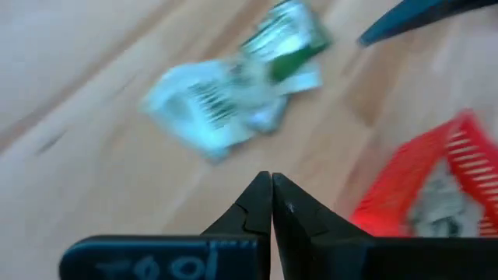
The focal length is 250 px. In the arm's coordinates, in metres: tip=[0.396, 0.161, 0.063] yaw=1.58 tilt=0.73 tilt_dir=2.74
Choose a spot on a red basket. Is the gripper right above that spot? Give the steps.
Red basket: at (468, 159)
Spot straight below the gripper: (235, 198)
Error right in the image ≈ 0.176 m
Error up in the image ≈ 0.031 m
Image right, in the arm's axes = (cos(yaw), sin(yaw)) = (cos(1.58), sin(1.58)) = (-0.009, 1.000)
Image up, in the arm's axes = (-sin(yaw), cos(yaw)) = (-1.000, -0.009)
Move = error right * image right + error up * image up = 0.176 * (-0.009, 1.000) + 0.031 * (-1.000, -0.009) = (-0.033, 0.176) m
Target = tip + move = (0.396, 0.161) + (-0.033, 0.176) = (0.363, 0.337) m
Distance to move = sqrt((-0.033)^2 + 0.176^2) = 0.179 m
Lined up (within 0.02 m)? 0.179 >= 0.02, so no
